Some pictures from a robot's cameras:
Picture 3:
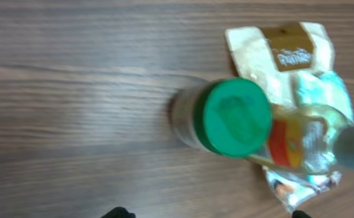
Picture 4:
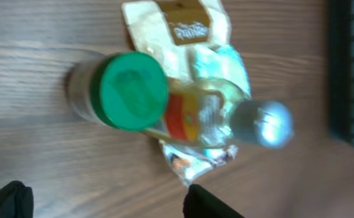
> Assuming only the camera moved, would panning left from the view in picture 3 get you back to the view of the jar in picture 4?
no
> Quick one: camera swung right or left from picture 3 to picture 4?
right
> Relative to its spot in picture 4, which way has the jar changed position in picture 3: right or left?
right
